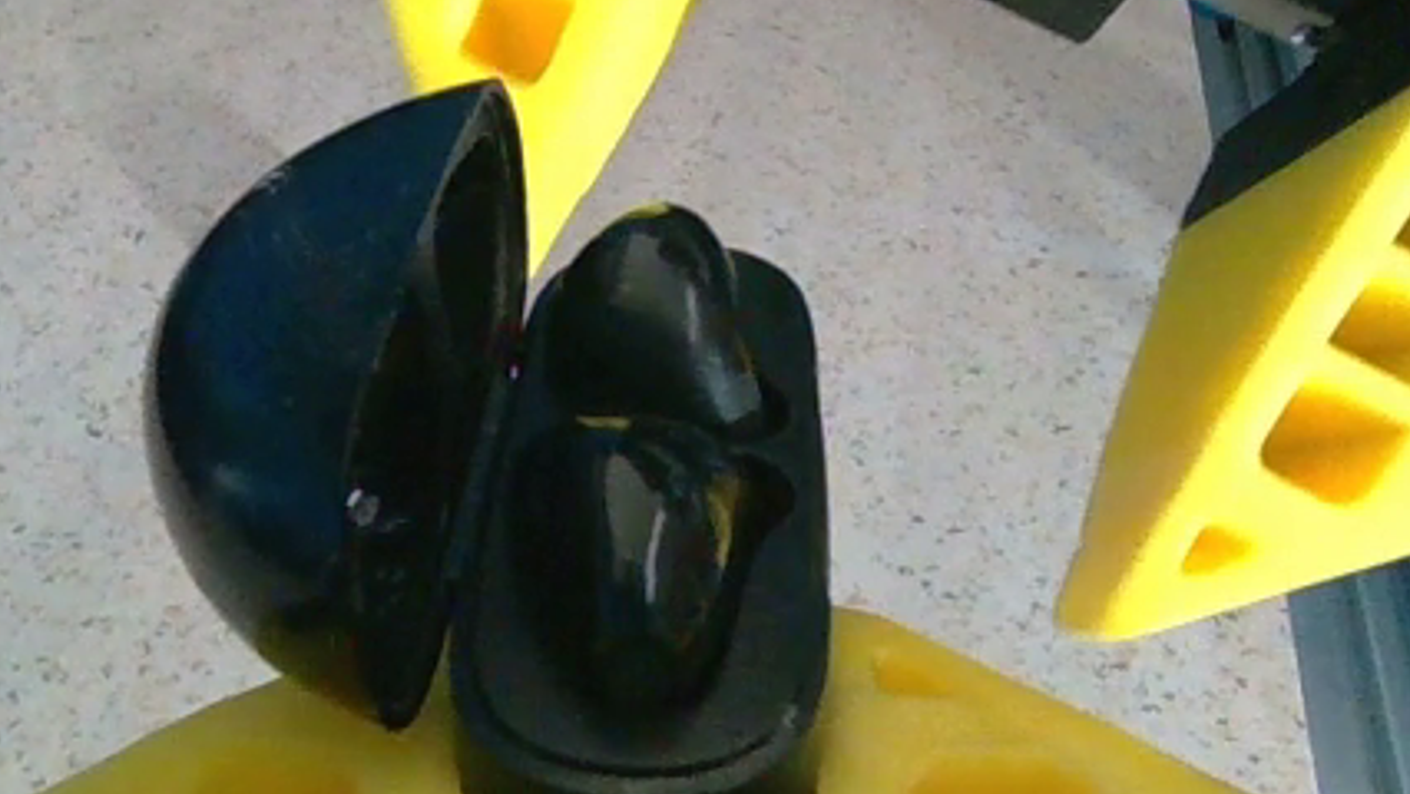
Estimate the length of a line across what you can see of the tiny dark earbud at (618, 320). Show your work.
Physical size ≈ 1.2 cm
Opposite edges: (551, 320), (736, 320)
Apparent size = 736 − 551 = 185 px
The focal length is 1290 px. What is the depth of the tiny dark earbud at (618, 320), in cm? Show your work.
Depth = focal length × physical size / apparent size = 1290 × 1.2 / 185 = 8.4 cm
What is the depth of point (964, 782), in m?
0.068
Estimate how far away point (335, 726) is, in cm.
7.0
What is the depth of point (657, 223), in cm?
8.5
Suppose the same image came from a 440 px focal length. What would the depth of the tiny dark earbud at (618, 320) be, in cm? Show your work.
Depth = focal length × physical size / apparent size = 440 × 1.2 / 185 = 2.9 cm
